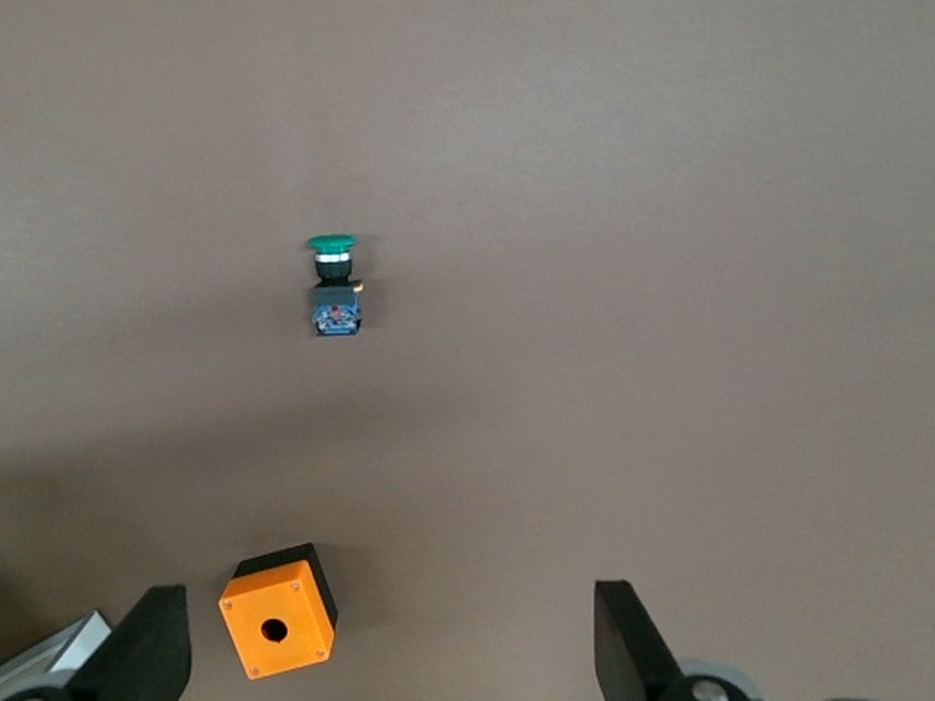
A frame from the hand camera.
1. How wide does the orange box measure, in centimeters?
9.0
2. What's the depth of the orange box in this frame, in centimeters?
56.7
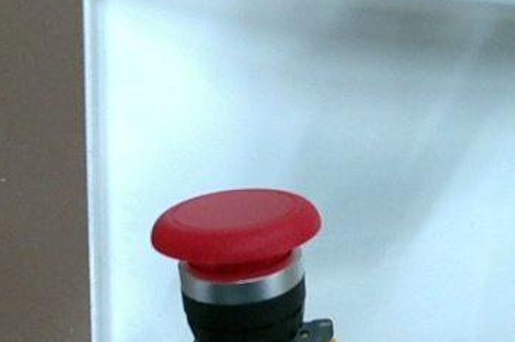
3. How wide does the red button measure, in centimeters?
3.9
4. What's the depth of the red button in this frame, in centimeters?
12.5
